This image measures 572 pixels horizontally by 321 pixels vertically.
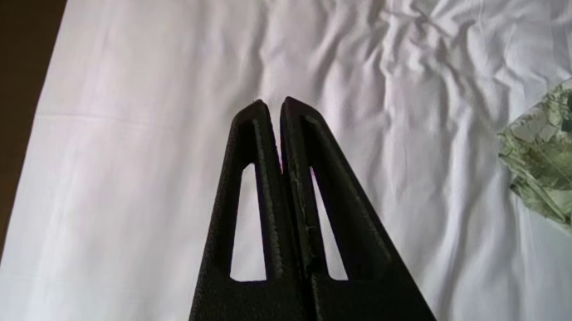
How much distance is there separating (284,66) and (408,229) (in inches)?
8.04

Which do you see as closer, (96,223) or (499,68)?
(96,223)

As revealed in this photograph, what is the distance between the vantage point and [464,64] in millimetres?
574

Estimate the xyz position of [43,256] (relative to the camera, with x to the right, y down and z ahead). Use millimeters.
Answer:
(-230, 91, 482)

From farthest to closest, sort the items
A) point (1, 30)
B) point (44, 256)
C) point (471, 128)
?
point (1, 30)
point (471, 128)
point (44, 256)

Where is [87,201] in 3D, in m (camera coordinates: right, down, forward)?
(-0.194, 0.041, 0.499)

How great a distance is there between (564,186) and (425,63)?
17.5 cm

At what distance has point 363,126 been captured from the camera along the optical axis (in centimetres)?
54.3

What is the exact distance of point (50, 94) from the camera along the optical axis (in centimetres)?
53.9

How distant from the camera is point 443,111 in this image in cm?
55.3

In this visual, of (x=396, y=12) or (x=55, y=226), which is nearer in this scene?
(x=55, y=226)

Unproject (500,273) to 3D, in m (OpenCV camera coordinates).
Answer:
(0.189, 0.101, 0.503)

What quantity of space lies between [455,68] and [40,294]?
0.469m

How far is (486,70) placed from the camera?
0.574 meters

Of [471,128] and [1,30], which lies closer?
[471,128]

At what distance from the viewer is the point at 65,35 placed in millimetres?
565

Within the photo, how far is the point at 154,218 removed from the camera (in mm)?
497

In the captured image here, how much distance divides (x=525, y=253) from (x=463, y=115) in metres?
0.142

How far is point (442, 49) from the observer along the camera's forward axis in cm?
57.8

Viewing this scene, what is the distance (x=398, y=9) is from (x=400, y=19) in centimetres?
1.2

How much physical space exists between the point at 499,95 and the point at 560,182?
10.9cm

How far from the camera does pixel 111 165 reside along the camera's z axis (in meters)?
0.512

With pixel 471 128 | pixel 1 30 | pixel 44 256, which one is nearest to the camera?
pixel 44 256
